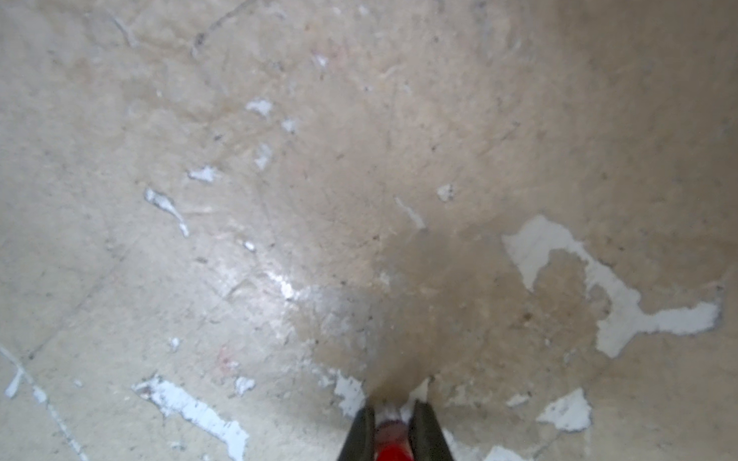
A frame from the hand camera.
I want to know how far point (265, 239) is from the camera. Use a full sentence. -> Point (265, 239) has a depth from the camera of 8.5 centimeters.
Check whether the distance from the camera to point (706, 291) is below 20 centimeters. -> yes
From the camera, how far is point (347, 182)? Use a full sentence. -> The estimated depth of point (347, 182) from the camera is 8.0 centimeters.
Give the 3D distance separating point (510, 174) and point (358, 289). Use a full sentence. -> The distance separating point (510, 174) and point (358, 289) is roughly 4.6 centimeters.
Find the distance between point (510, 174) and the camera. Use a full sentence. -> The depth of point (510, 174) is 7.8 centimeters.
